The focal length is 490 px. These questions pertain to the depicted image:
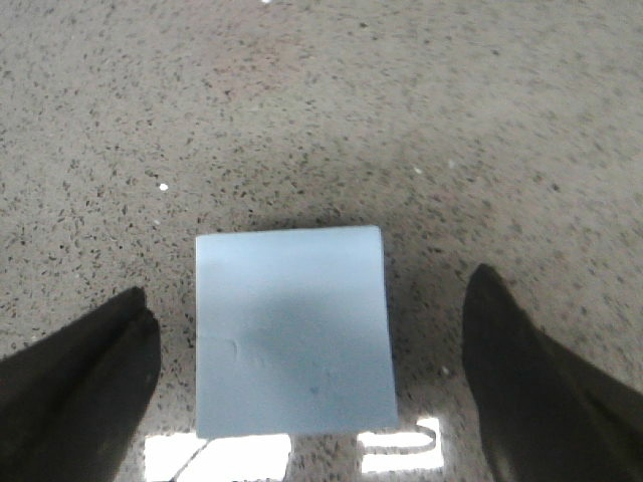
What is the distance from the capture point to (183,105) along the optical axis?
232 millimetres

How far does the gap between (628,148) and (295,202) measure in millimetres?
153

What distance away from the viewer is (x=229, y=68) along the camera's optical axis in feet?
0.78

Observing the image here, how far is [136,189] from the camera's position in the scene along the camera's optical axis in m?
0.22

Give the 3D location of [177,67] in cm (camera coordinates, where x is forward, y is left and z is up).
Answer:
(23.7, 6.9, 7.2)

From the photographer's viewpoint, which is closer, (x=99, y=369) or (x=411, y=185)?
(x=99, y=369)

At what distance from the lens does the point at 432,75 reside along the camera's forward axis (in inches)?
9.23

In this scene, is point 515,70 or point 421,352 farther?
point 515,70

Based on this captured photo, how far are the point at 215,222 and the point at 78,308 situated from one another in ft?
0.22

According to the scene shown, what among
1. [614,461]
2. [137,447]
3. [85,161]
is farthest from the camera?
[85,161]

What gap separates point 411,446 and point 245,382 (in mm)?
88

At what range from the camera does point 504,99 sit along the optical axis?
23.1 cm

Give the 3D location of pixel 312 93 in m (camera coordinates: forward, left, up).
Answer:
(0.233, 0.004, 0.059)

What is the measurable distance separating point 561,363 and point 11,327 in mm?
215

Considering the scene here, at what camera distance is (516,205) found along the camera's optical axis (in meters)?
0.22

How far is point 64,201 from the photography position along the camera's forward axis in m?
0.22

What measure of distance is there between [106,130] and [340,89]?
110 mm

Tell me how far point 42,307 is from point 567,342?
221 millimetres

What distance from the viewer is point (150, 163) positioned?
0.23m

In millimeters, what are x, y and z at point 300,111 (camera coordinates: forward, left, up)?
(231, 10, 50)

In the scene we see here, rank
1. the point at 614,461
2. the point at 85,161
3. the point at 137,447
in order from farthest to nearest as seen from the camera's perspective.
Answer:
the point at 85,161
the point at 137,447
the point at 614,461

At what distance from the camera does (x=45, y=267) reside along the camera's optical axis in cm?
21.5
